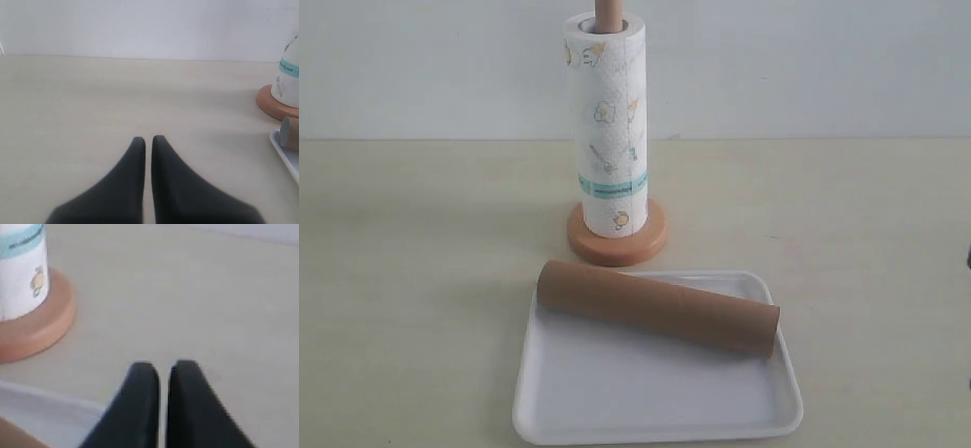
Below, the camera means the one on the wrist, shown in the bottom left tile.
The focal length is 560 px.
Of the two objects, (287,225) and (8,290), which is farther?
(287,225)

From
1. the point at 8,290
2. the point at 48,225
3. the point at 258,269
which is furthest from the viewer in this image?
the point at 48,225

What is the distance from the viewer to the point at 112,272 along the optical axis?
23.23 inches

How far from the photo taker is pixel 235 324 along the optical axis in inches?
20.54

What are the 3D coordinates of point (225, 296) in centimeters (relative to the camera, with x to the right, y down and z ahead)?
(7.5, -3.9, 55.5)

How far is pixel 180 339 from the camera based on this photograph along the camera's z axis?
0.505m

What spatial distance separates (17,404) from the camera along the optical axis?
1.445ft

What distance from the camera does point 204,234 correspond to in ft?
2.140

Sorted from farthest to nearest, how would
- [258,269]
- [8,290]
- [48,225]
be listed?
[48,225]
[258,269]
[8,290]

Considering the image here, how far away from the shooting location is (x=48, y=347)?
0.494 metres

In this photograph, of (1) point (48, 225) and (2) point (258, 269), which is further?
(1) point (48, 225)

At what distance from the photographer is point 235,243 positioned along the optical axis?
0.636 metres

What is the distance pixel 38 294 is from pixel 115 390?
0.364 ft

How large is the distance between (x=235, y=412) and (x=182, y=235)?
274 mm

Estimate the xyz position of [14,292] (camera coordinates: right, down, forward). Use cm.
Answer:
(-11.3, -3.6, 47.3)

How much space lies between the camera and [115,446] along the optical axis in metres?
0.086

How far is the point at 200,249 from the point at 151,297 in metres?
0.110

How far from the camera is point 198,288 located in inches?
22.35

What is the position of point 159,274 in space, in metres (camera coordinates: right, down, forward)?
(0.010, -0.063, 0.586)

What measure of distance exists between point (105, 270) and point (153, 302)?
77 millimetres

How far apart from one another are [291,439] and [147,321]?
172 mm

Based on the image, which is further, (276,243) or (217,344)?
(276,243)

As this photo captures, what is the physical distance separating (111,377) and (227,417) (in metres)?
0.376
